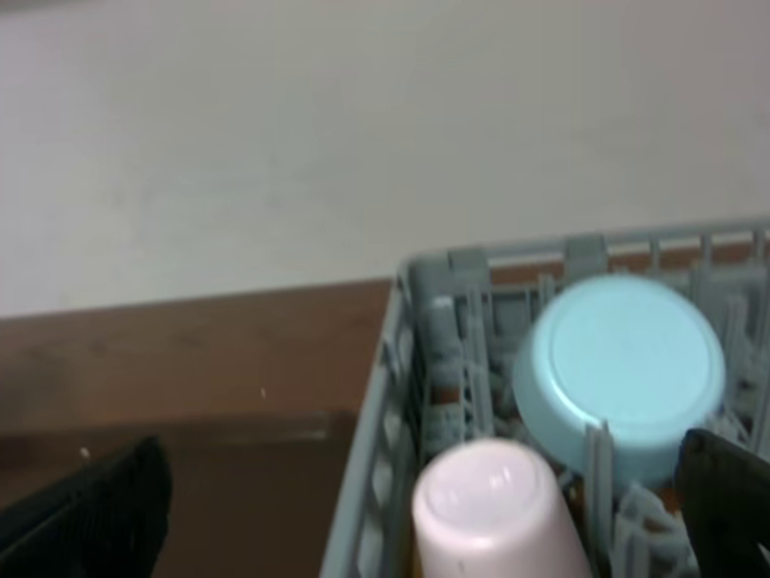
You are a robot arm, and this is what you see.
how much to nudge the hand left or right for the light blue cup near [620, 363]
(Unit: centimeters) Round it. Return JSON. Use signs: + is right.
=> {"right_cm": 11}
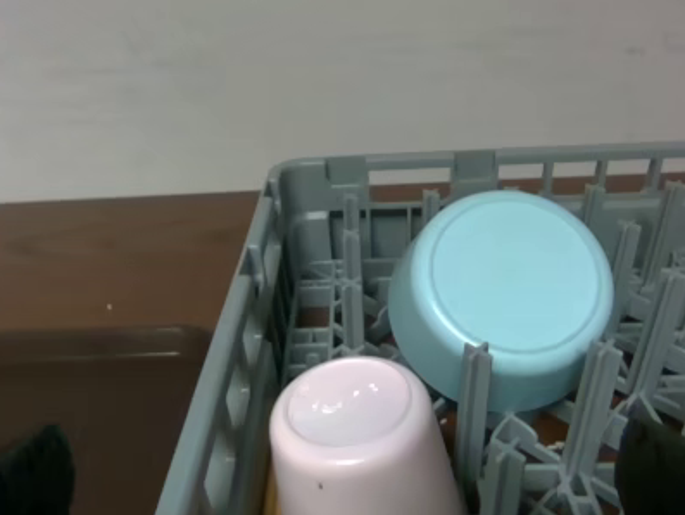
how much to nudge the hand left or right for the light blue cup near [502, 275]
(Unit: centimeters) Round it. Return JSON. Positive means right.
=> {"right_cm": 8}
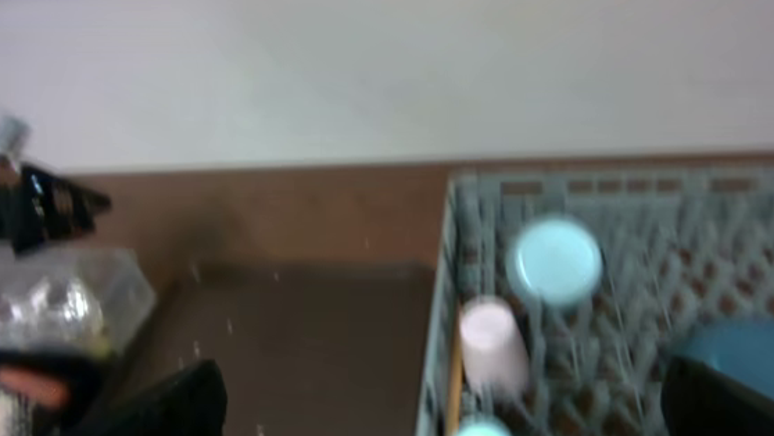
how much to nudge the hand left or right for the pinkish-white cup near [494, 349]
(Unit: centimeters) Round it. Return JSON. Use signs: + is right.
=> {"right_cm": 6}
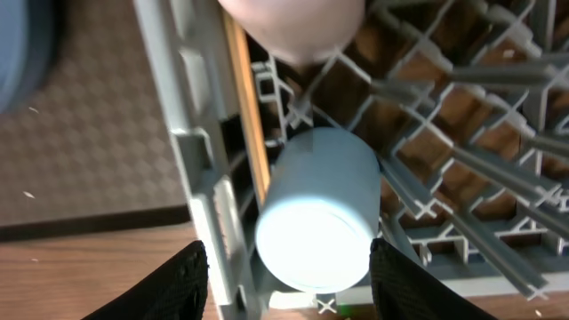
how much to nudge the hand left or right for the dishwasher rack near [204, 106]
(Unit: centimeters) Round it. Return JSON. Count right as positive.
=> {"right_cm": -4}
